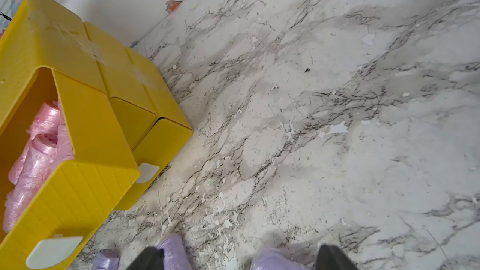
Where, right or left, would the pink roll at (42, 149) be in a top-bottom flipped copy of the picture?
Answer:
left
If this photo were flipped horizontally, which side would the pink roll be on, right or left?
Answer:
right
